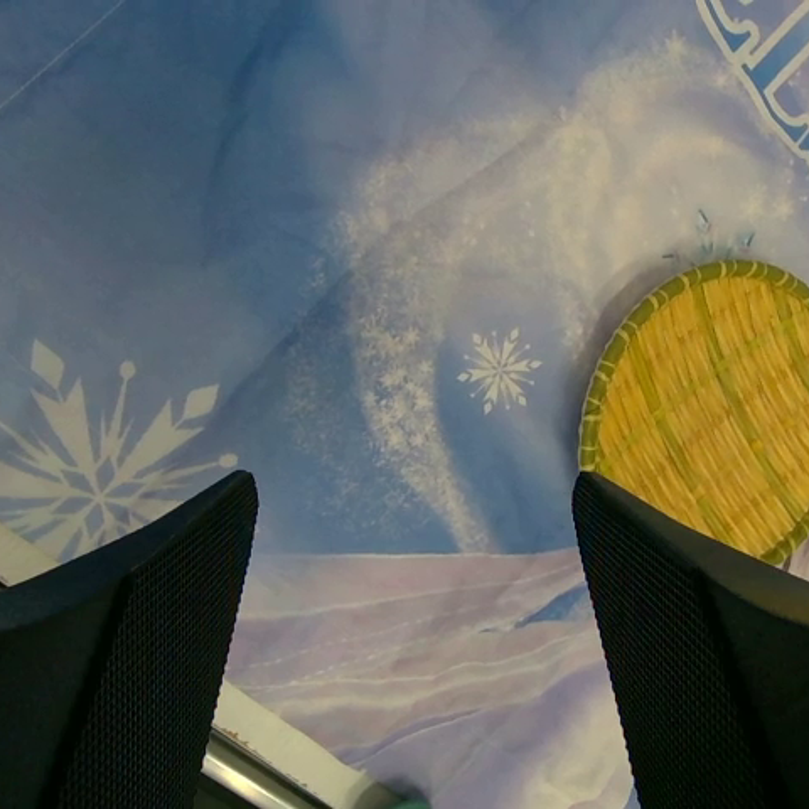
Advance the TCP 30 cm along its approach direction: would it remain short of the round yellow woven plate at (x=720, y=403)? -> No
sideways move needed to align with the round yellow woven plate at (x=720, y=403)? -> Roughly 16.3 cm to the right.
